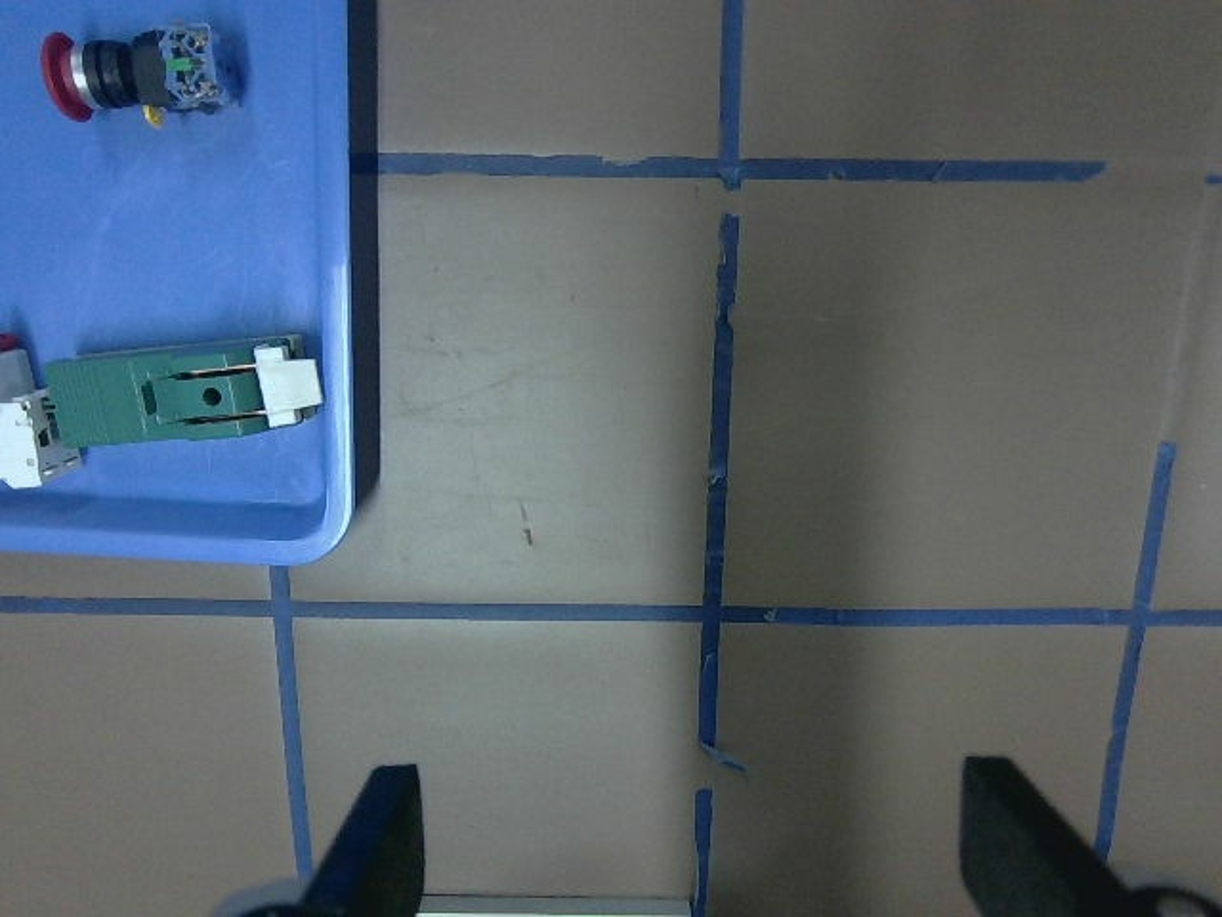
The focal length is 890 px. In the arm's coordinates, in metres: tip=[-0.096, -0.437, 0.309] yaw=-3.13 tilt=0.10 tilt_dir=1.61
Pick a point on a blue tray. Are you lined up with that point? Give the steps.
Blue tray: at (193, 230)
Where the gripper would land: (641, 443)
Offset right in the image ≈ -0.224 m
Offset up in the image ≈ 0.114 m
Image right, in the arm's axes = (cos(yaw), sin(yaw)) = (cos(-3.13), sin(-3.13)) = (-1.000, -0.012)
Image up, in the arm's axes = (-sin(yaw), cos(yaw)) = (0.012, -1.000)
Move = offset right × image right + offset up × image up = -0.224 × (-1.000, -0.012) + 0.114 × (0.012, -1.000) = (0.225, -0.111) m
Goal = tip + move = (-0.096, -0.437) + (0.225, -0.111) = (0.129, -0.548) m
Length of the move = √(0.225² + (-0.111)²) = 0.251 m
Lined up (within 0.02 m)? 0.251 ≥ 0.02, so no
